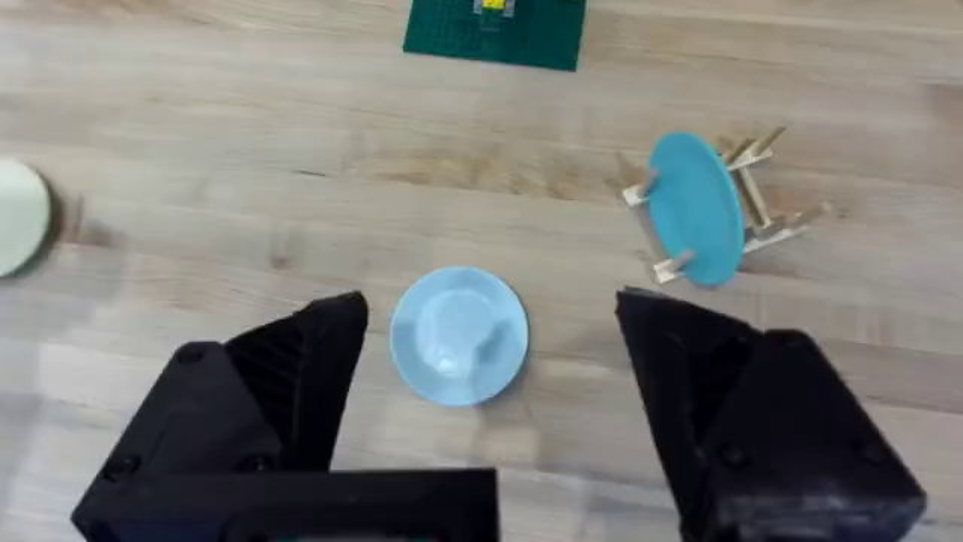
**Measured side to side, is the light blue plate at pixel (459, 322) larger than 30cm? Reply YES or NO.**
NO

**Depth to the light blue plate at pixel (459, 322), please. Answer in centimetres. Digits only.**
46

